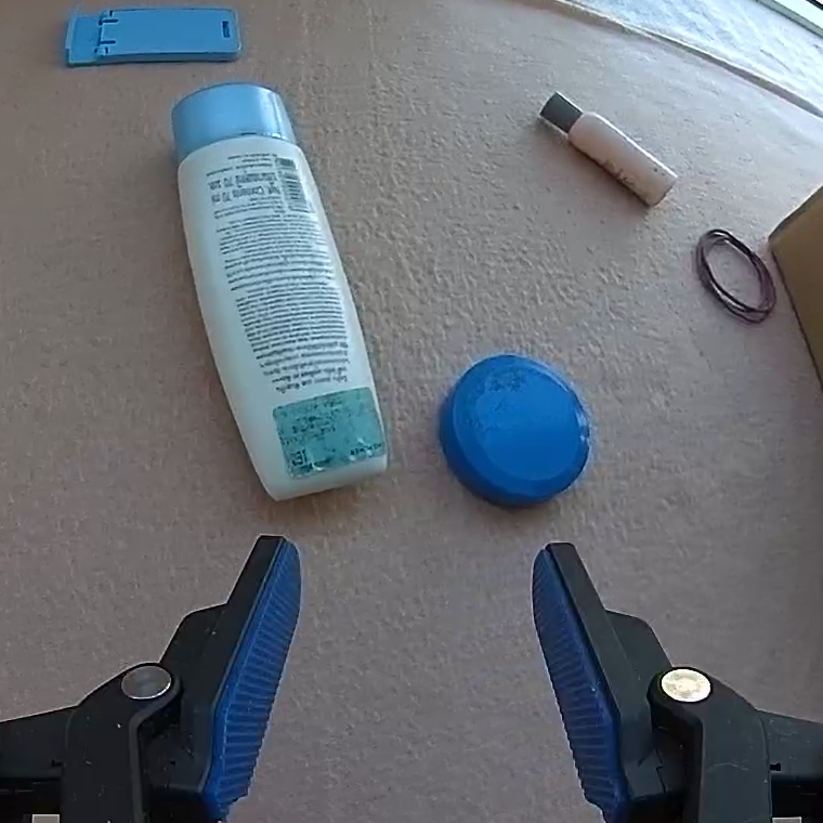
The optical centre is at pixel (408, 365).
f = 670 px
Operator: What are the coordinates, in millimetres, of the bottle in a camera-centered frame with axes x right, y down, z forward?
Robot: (-40, -25, 186)
